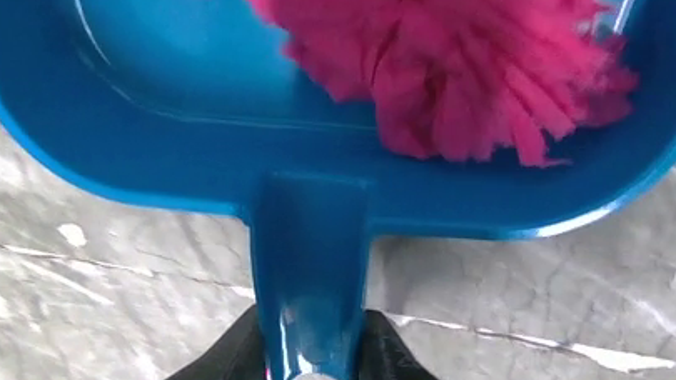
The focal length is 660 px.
Is the glossy blue plastic dustpan at 151,92 leftward or rightward of the gripper? left
